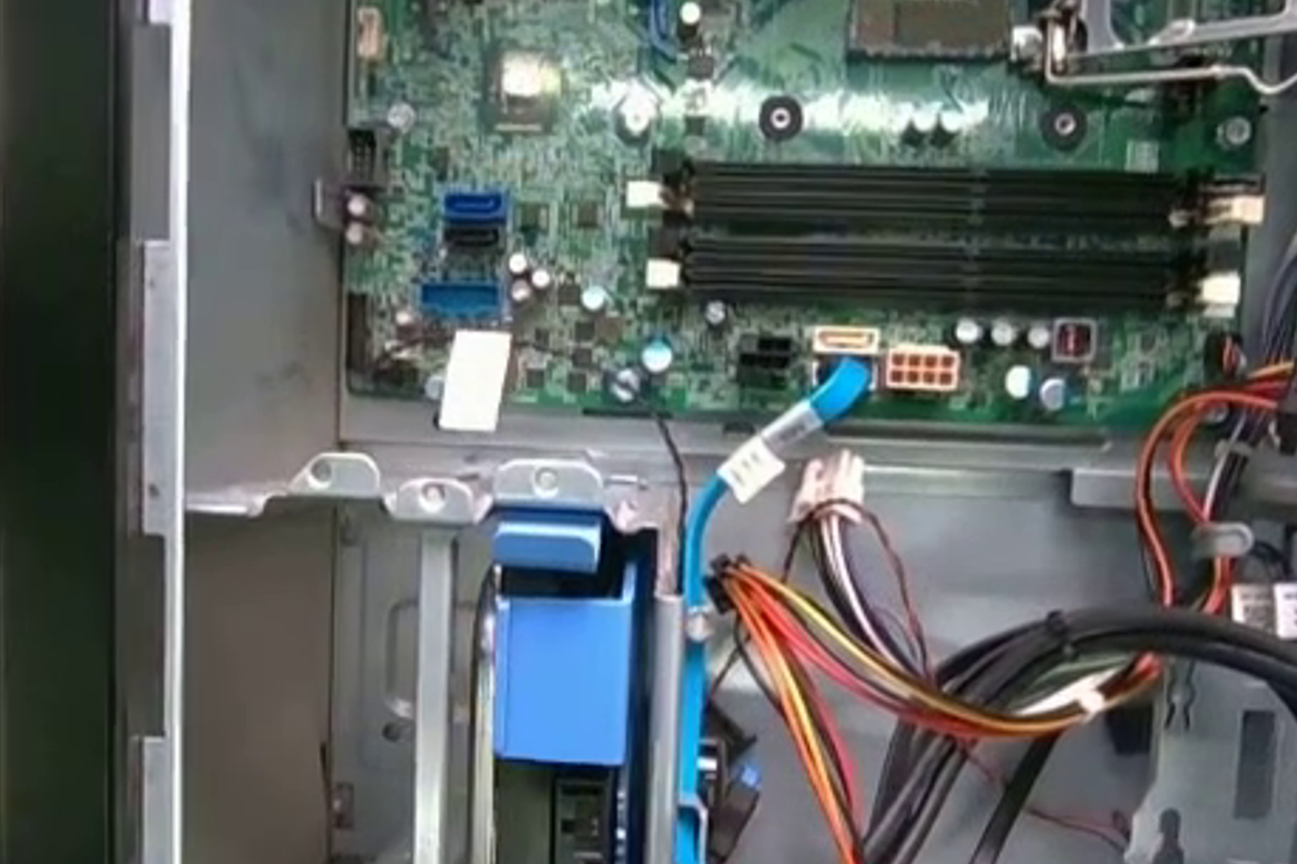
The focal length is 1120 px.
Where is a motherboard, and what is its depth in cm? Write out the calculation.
Position in the image: (734, 103)
Edge pixels: (348, 106), (1260, 126)
Apparent size = √((1260 - 348)² + (126 - 106)²) = 912 px
True size ≈ 24.3 cm
Distance = focal length × true size / apparent size = 1120 × 24.3 / 912 = 29.8 cm
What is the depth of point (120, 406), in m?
0.165
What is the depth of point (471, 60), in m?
0.307
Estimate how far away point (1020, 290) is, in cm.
29.3
